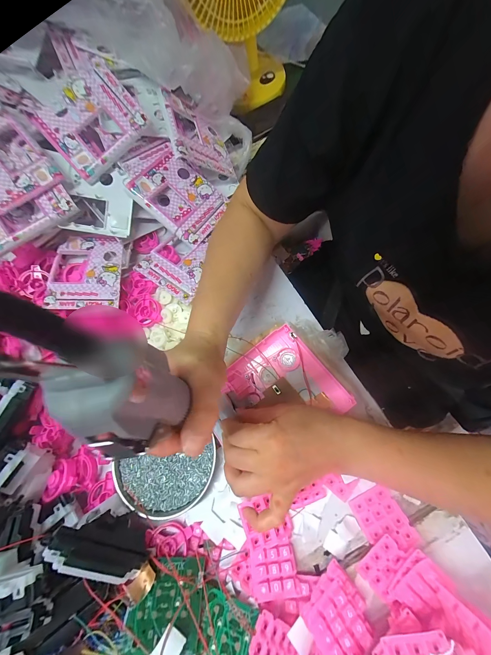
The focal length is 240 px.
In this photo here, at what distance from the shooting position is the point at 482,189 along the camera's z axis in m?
0.17

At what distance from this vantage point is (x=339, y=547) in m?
0.29

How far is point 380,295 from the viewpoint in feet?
0.86

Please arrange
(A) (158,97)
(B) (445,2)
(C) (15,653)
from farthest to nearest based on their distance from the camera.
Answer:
(A) (158,97) > (C) (15,653) > (B) (445,2)

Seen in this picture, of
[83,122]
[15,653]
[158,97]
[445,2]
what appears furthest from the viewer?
[158,97]

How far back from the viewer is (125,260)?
0.43 meters

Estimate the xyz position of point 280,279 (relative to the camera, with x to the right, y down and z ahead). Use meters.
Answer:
(0.058, -0.081, 0.407)

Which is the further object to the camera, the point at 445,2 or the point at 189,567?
the point at 189,567

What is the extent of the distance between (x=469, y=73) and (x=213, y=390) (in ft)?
0.89

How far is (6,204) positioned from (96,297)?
17.1 cm

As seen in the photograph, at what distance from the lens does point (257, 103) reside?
0.55 meters

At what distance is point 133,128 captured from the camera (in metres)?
0.39

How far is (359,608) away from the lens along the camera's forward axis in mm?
246

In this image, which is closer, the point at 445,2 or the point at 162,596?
the point at 445,2

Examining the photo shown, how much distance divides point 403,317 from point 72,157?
52.1cm

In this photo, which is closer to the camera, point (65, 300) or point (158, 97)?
point (65, 300)

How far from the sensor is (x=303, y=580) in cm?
27.1

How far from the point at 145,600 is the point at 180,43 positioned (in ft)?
2.59

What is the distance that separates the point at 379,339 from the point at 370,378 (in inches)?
2.64

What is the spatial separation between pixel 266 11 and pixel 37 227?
0.54m

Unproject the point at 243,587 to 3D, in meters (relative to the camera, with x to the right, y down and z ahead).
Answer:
(-0.003, 0.291, 0.273)

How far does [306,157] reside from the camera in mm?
246

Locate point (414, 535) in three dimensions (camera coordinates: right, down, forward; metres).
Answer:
(0.186, 0.229, 0.269)
